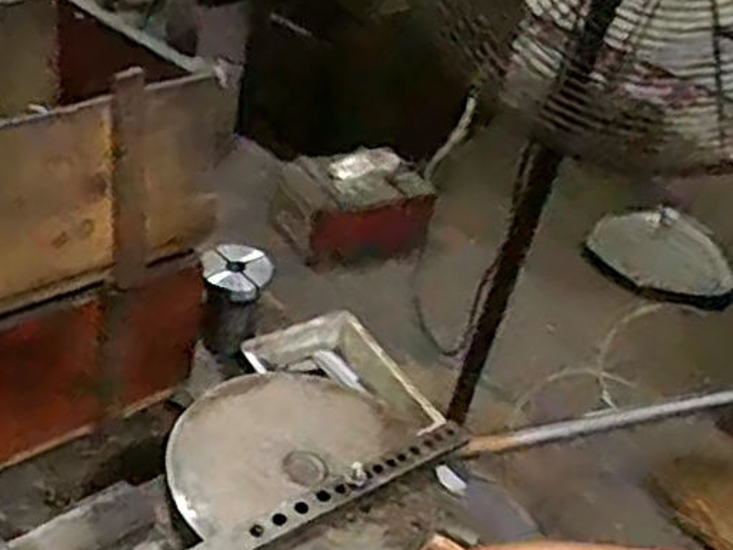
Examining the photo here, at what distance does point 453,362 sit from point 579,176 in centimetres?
73.1

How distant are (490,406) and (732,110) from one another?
1.019 metres

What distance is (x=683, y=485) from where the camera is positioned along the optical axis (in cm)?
184.9

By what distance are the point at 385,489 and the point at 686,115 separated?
2.116 meters

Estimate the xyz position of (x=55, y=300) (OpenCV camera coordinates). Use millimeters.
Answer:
(-236, 20, 673)

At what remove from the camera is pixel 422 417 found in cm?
88.1

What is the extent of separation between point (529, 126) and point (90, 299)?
7.408ft

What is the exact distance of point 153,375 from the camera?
0.820 metres

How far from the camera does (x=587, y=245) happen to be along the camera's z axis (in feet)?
8.501

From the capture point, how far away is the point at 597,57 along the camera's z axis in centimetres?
236.8

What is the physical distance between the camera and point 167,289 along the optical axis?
0.779 m

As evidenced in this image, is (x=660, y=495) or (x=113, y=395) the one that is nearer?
(x=113, y=395)

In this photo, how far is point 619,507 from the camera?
5.968ft

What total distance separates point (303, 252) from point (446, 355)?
454 millimetres

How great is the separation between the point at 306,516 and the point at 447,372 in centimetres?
176.4

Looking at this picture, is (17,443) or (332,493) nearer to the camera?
(332,493)

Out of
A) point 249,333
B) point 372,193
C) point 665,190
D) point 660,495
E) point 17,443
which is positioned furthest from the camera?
point 665,190

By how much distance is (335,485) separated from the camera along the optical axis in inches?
24.45

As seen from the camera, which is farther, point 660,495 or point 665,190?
point 665,190

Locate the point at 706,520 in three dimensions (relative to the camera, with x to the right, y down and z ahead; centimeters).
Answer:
(63.3, 46.4, 184.1)

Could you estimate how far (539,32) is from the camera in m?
2.382

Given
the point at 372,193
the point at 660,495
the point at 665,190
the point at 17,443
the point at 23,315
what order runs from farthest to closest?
the point at 665,190, the point at 372,193, the point at 660,495, the point at 17,443, the point at 23,315

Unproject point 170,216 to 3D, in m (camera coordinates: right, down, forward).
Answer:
(-0.155, -0.046, 0.713)
